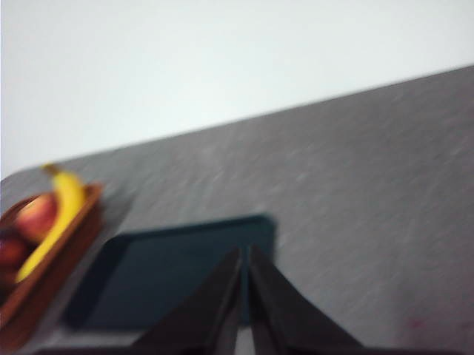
[request] State the gripper-frame displacement from the fingertips to the dark tray near <178, 271>. In cm, please.
[reply] left by 8.0, down by 19.0, forward by 24.3
